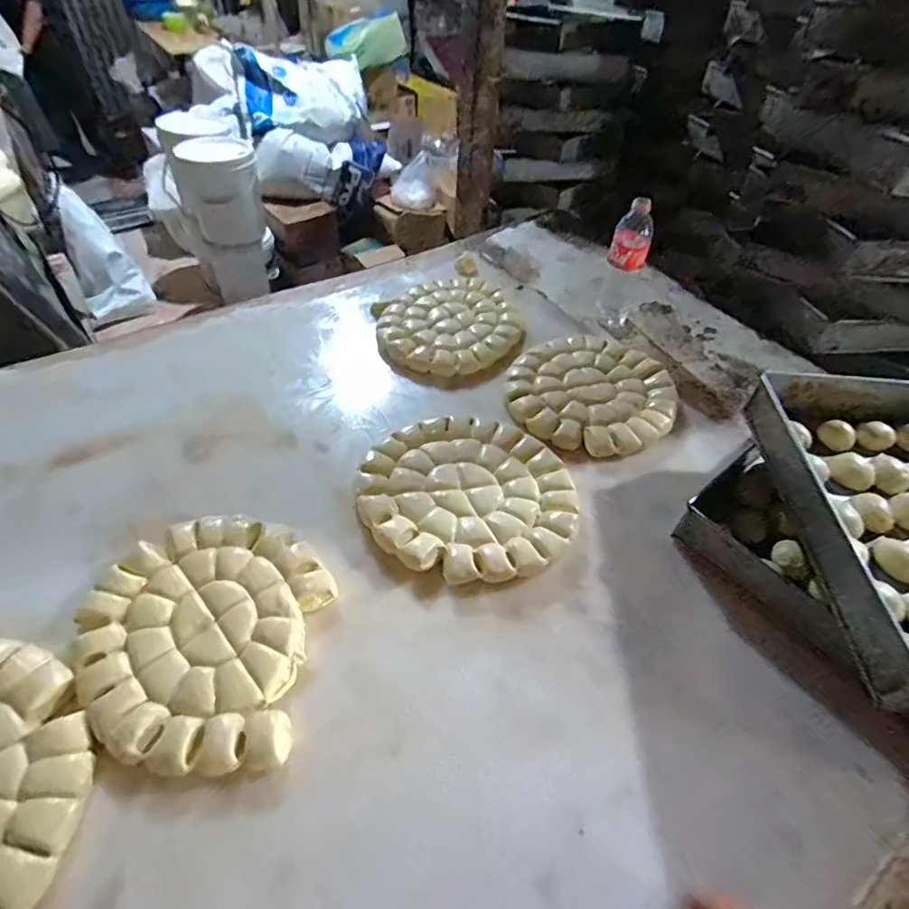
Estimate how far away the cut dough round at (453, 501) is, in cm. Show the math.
Endpoints: (355, 501), (579, 501)
Real size ≈ 30.4 cm
Size in the image = 579 - 355 = 224 px
Focal length ≈ 520 px
Depth = focal length * real size / size in the image = 520 * 30.4 / 224 = 70.6 cm
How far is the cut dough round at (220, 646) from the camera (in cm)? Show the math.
Endpoints: (79, 606), (327, 606)
Real size ≈ 27.1 cm
Size in the image = 327 - 79 = 248 px
Depth = focal length * real size / size in the image = 520 * 27.1 / 248 = 56.8 cm
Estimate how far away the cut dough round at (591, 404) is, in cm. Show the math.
Endpoints: (505, 396), (679, 397)
Real size ≈ 28.6 cm
Size in the image = sqrt((679 - 505)^2 + (397 - 396)^2) = 174 px
Depth = focal length * real size / size in the image = 520 * 28.6 / 174 = 85.5 cm
